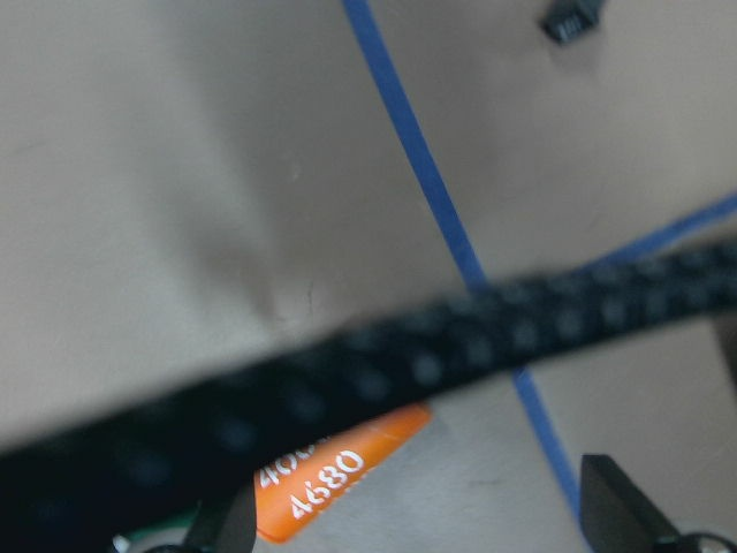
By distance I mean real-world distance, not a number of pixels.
Straight-line distance, the point at 426,90 to the point at 348,516: twenty centimetres.
Straight-line distance, the point at 44,361 to the point at 480,90: twenty-two centimetres.
Straight-line distance, the point at 124,282 to the point at 39,123: seven centimetres.
Relative to the camera, the point at 44,361 sits at a depth of twenty-three centimetres.
The image puts the point at 39,123 at a depth of twenty-one centimetres.
The point at 348,516 has a depth from the camera of twenty-six centimetres.
Measured from the camera, the point at 52,262 is twenty-two centimetres away.
